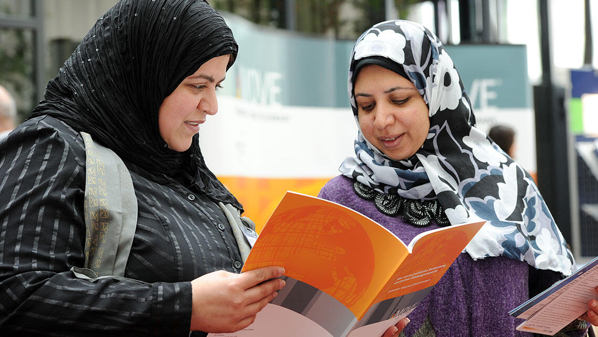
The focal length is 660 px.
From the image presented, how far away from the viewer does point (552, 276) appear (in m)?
1.92

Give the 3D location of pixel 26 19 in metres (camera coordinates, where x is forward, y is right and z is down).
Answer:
(4.68, -1.94, -1.06)

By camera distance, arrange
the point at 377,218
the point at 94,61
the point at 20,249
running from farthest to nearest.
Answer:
the point at 377,218 > the point at 94,61 > the point at 20,249

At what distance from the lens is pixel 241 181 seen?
4.20 metres

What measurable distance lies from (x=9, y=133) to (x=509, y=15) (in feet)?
23.6

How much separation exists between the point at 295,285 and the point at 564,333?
3.38 ft

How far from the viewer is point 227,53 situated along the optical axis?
1407 millimetres

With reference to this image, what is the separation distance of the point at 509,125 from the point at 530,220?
359 cm

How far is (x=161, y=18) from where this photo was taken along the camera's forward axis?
1.35 metres

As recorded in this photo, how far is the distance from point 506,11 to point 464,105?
6080mm

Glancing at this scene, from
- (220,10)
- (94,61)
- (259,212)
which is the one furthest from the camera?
(220,10)

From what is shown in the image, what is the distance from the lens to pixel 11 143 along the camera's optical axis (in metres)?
1.19

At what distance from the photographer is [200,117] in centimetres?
142

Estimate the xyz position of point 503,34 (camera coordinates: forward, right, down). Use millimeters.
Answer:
(7570, 2352, -1533)

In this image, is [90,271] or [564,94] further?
[564,94]

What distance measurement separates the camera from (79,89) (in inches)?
52.6

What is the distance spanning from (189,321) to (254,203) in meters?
3.20

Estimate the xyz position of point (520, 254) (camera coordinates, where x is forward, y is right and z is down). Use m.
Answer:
(1.85, 0.62, 0.24)

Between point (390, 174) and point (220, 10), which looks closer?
point (390, 174)

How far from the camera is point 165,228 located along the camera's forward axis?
128cm

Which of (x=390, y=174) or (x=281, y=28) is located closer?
(x=390, y=174)

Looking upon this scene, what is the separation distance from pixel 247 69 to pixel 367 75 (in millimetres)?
2426

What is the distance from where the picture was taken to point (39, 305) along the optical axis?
1.08m
